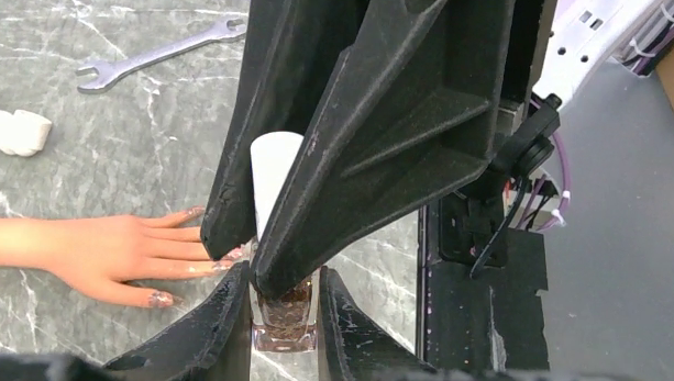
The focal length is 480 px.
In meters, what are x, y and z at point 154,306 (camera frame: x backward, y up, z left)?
(-0.409, -0.104, 0.163)

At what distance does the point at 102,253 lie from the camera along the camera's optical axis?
0.407 metres

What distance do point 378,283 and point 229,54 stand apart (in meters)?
0.352

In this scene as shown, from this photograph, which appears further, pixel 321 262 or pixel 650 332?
pixel 650 332

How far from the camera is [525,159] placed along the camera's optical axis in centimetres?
42.3

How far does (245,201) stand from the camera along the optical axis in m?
0.129

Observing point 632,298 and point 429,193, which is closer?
point 429,193

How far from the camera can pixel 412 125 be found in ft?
0.423

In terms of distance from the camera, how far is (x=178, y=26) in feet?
2.057

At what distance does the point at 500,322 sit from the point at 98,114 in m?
0.484

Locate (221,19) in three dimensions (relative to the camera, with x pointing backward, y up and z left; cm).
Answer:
(-64.5, 23.0, 15.6)

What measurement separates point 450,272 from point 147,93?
0.398 meters

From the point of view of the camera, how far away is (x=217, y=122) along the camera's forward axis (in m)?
0.547

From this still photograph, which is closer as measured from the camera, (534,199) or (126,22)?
(534,199)

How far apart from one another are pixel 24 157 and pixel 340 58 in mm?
501

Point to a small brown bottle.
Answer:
(285, 327)

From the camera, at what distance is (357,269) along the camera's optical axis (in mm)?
471

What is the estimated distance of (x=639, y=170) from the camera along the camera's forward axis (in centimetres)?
59.1
